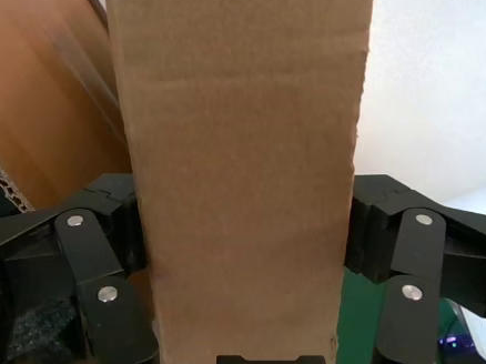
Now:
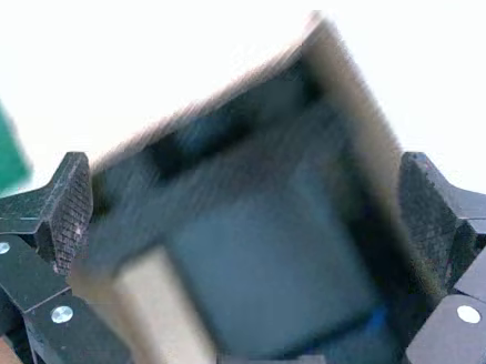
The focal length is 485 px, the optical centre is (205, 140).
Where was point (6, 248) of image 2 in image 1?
on the gripper
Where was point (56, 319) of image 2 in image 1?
on the gripper
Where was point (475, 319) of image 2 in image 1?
on the gripper
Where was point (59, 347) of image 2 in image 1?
on the gripper
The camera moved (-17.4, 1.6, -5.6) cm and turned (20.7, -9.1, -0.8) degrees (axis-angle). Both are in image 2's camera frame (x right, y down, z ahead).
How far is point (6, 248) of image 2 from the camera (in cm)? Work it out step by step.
In image 1: it moves with the camera, so can't triangulate
Depth ≈ 10.7 cm
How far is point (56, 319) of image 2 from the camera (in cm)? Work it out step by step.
In image 1: it moves with the camera, so can't triangulate
Depth ≈ 8.6 cm
